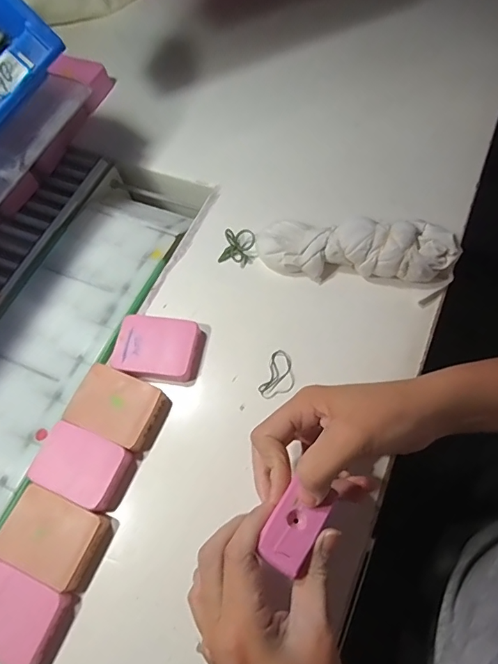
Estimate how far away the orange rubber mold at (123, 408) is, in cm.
38.0
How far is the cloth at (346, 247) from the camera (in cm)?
41.5
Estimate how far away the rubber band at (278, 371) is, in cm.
39.2
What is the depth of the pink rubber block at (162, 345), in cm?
40.2
